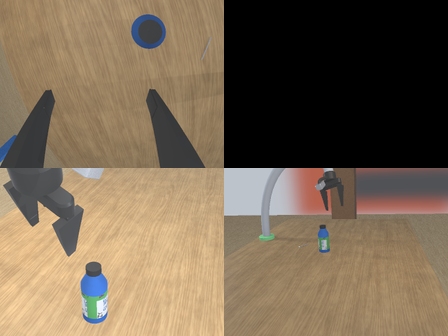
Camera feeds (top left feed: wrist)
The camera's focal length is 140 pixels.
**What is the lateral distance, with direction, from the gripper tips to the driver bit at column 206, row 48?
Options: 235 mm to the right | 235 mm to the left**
235 mm to the right

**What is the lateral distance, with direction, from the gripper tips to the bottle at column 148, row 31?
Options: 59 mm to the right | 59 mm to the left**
59 mm to the right

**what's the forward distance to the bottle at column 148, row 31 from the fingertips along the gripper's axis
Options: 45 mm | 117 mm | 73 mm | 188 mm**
73 mm

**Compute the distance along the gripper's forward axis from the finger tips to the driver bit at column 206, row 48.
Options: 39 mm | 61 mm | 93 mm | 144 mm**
144 mm

